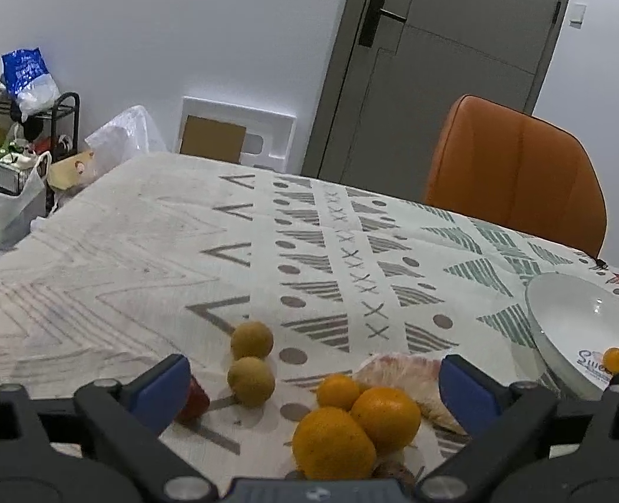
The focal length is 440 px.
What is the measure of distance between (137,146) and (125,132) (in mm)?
77

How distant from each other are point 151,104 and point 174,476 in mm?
1806

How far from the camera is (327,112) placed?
1.676 m

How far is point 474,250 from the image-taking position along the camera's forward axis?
0.486 metres

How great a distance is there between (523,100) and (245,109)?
45.89 inches

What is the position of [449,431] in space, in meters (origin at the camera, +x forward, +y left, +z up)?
(0.249, -0.088, -0.113)

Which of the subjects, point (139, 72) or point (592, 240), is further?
point (139, 72)

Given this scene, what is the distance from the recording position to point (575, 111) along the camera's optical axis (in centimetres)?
136.1

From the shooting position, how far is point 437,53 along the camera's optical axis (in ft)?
5.110

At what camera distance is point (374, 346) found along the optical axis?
0.997 feet

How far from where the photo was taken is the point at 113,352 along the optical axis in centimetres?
23.6

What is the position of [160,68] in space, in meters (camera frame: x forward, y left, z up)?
(1.564, 0.593, 0.727)

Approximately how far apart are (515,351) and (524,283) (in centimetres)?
13.7

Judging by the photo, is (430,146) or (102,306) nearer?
(102,306)

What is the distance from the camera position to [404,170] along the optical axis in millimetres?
1787

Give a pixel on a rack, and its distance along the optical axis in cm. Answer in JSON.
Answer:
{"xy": [76, 120], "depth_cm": 161.4}

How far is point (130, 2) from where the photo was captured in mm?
1422

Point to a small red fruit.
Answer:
(195, 400)

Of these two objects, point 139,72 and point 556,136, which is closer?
point 556,136
